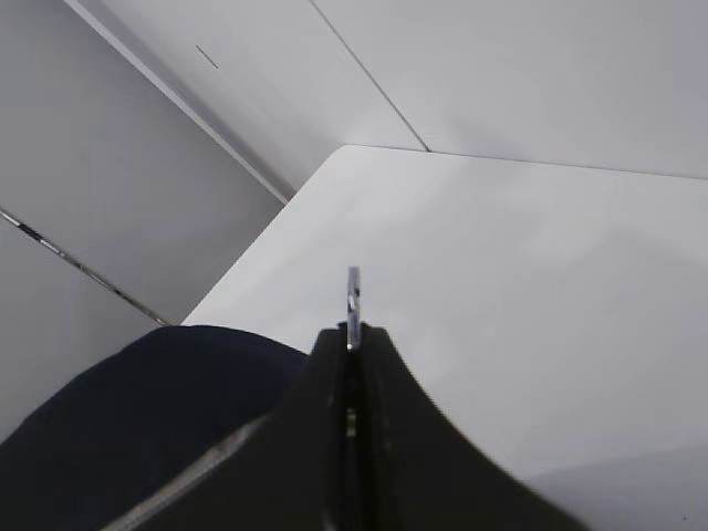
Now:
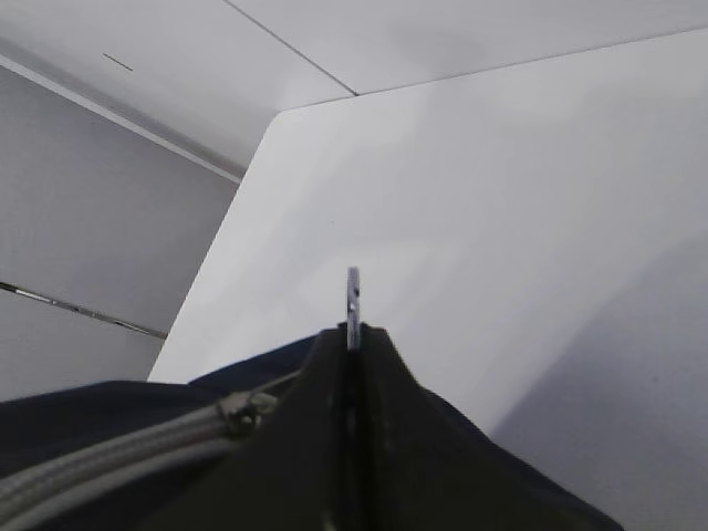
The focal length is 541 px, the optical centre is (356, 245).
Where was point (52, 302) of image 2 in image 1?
[60, 254]
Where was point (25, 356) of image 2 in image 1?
[21, 300]
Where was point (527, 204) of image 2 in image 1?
[580, 303]
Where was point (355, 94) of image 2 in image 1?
[427, 150]
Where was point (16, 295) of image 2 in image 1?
[36, 243]
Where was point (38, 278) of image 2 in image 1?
[59, 229]
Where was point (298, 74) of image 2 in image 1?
[377, 116]
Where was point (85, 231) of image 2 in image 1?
[118, 198]
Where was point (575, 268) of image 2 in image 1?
[618, 380]
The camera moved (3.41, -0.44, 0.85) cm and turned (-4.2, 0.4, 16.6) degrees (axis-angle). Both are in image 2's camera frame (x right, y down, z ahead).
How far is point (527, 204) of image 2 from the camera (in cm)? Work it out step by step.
Same point in image 1: (580, 303)
Lens distortion: small
With the camera's turn undone = (580, 303) rotated by (4.2, -0.4, -16.6) degrees = (577, 198)
Shift in x = 577 - 527 = 50 px
Pixels from centre = 577 - 356 = 221 px
Depth = (focal length * move right - pixels from centre * move ahead) / shift = (541 * 3.41 - 221 * 0.85) / 50 = (1844.81 - 187.85) / 50 = 1656.96 / 50 = 33.1 cm
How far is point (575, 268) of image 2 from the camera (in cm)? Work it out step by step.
Same point in image 1: (618, 380)
Lens distortion: small
With the camera's turn undone = (618, 380) rotated by (4.2, -0.4, -16.6) degrees = (632, 260)
Shift in x = 632 - 575 = 57 px
Pixels from centre = 632 - 356 = 276 px
Depth = (focal length * move right - pixels from centre * move ahead) / shift = (541 * 3.41 - 276 * 0.85) / 57 = (1844.81 - 234.6) / 57 = 1610.21 / 57 = 28.2 cm
